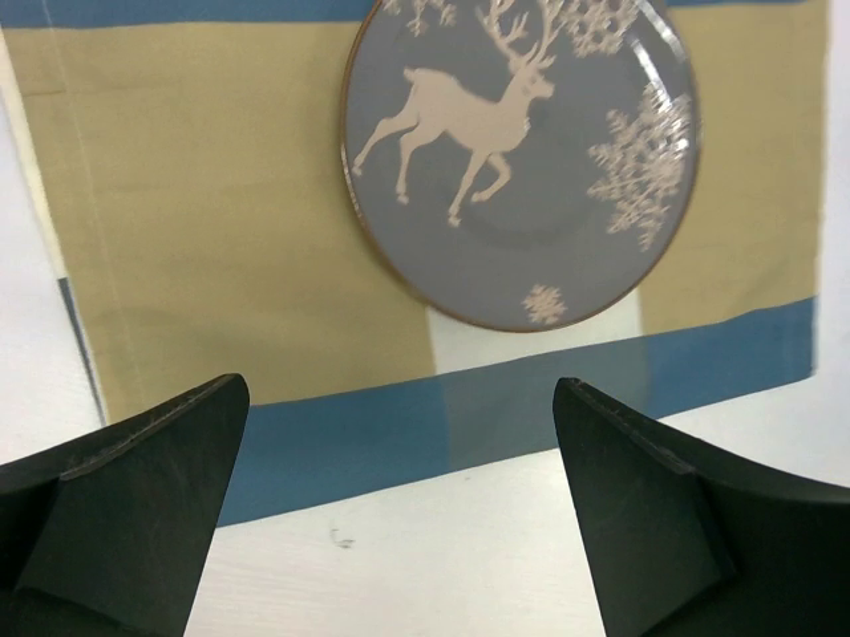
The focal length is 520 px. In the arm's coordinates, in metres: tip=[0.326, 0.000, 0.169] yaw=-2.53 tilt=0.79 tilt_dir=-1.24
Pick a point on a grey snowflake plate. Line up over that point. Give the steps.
Grey snowflake plate: pixel (521, 133)
Spot straight below the gripper: (341, 323)
Gap right in the picture ≈ 0.103 m
Gap up in the picture ≈ 0.106 m
Picture right, in the arm's axes = (cos(yaw), sin(yaw)) = (cos(-2.53), sin(-2.53)) = (-0.819, -0.574)
Picture up, in the arm's axes = (-sin(yaw), cos(yaw)) = (0.574, -0.819)
Move = gap right * picture right + gap up * picture up = 0.103 * (-0.819, -0.574) + 0.106 * (0.574, -0.819) = (-0.024, -0.146) m
Target = tip + move = (0.326, 0.000) + (-0.024, -0.146) = (0.302, -0.146) m
Distance to move = sqrt((-0.024)^2 + (-0.146)^2) = 0.148 m
Lined up before the move (within 0.02 m)? 0.148 >= 0.02, so no
